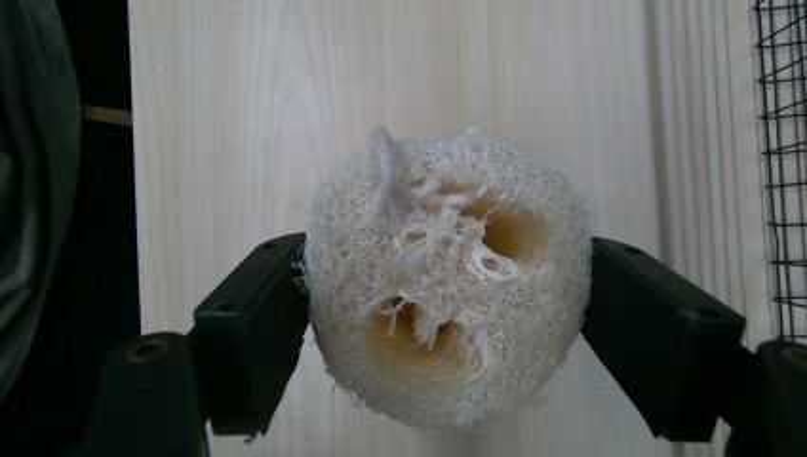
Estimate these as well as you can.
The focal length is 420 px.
**Question:** Set the gripper width for the loofah near 446,248: how wide is it?
**Answer:** Just about 5.1 centimetres.

**Question:** What's the z-distance of the loofah near 446,248 from the camera?
**Answer:** About 7.0 centimetres.

